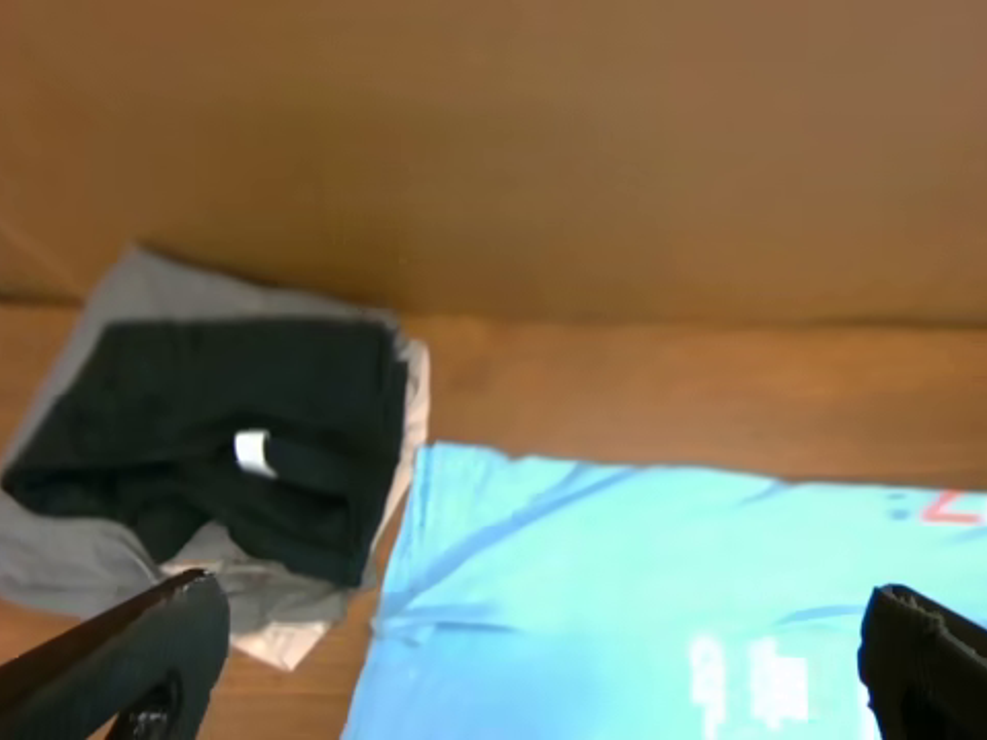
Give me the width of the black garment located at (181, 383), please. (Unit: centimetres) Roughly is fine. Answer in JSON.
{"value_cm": 15}
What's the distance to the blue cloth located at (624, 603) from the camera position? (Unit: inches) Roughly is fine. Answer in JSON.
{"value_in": 21}
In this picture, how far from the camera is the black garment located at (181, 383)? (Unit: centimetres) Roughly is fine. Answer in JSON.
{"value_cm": 47}
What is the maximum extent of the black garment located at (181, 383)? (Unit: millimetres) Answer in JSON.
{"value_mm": 235}
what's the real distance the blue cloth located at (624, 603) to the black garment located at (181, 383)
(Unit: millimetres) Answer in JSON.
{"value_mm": 371}
